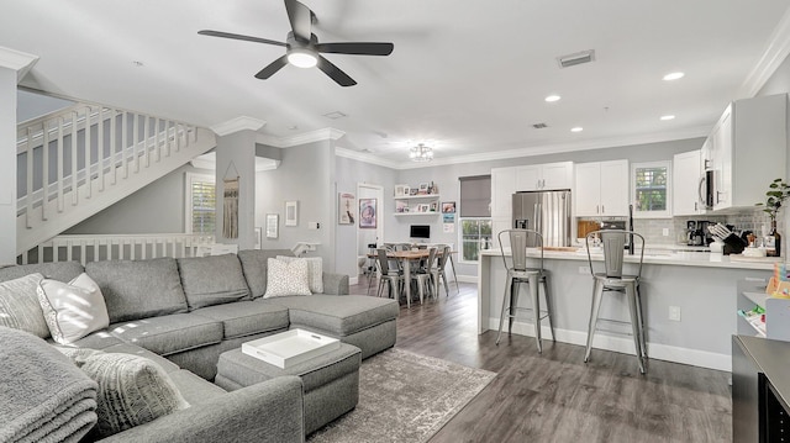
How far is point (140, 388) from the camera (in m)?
1.00
